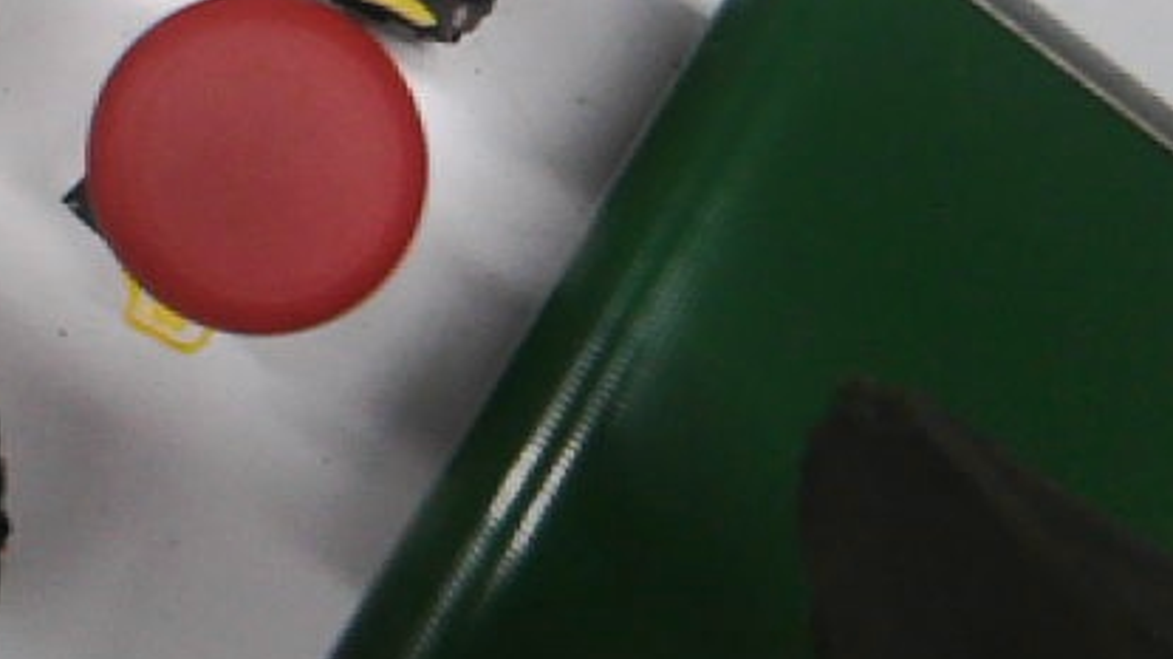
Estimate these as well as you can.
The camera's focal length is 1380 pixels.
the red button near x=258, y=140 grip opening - 3.7 cm
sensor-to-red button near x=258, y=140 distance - 15.2 cm
